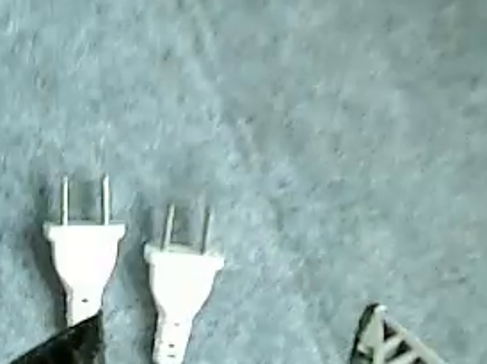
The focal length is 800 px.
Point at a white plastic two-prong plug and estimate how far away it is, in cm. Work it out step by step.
Pixel: (84, 245)
Endpoints: (52, 255), (121, 237)
Size in the image = sqrt((121 - 52)^2 + (255 - 237)^2) = 71 px
True size ≈ 2.2 cm
Distance from the camera = focal length * true size / size in the image = 800 * 2.2 / 71 = 24.8 cm
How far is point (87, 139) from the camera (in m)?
0.252
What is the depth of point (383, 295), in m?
0.269
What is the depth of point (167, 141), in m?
0.256
